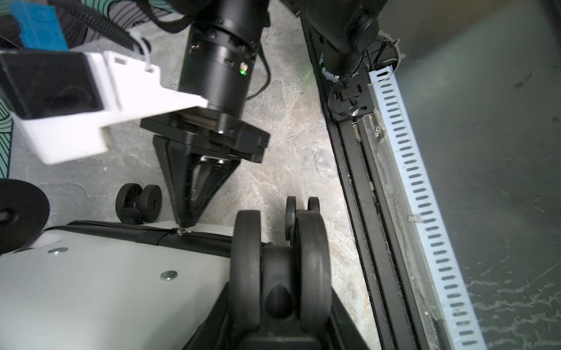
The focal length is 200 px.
Comparing how far the spot at [53, 319] and the spot at [243, 220] are from the camera, the farther is the spot at [53, 319].
Comparing how far the spot at [340, 258] and the spot at [305, 100] are from the camera, the farther is the spot at [305, 100].
Comparing how far the spot at [214, 315] and the spot at [389, 37] are from the camera, the farther is the spot at [389, 37].
distance from the spot at [53, 319] to the spot at [237, 329] is roughly 129 millimetres
From the lens, the spot at [237, 329] is about 62 millimetres away.
Between the spot at [389, 37] and the spot at [340, 258], the distance is 365 millimetres.
The 3D distance between the spot at [305, 100] and the spot at [243, 220] comes to 329 millimetres.
